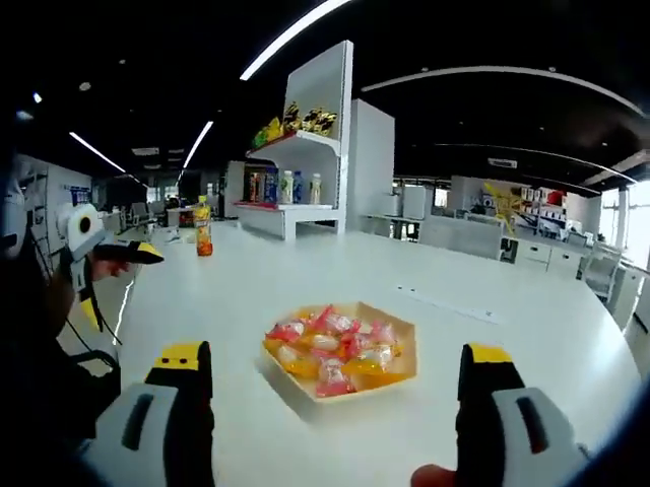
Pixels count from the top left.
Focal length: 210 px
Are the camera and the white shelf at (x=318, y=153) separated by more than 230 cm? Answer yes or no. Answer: No.
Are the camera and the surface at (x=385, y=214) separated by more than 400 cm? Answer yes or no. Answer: No.
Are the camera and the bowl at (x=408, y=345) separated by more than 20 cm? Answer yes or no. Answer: Yes.
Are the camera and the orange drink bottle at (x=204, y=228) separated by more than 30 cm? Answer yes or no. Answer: Yes.
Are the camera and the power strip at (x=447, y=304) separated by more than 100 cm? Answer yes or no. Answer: No.
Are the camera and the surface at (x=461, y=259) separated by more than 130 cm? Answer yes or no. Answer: No.
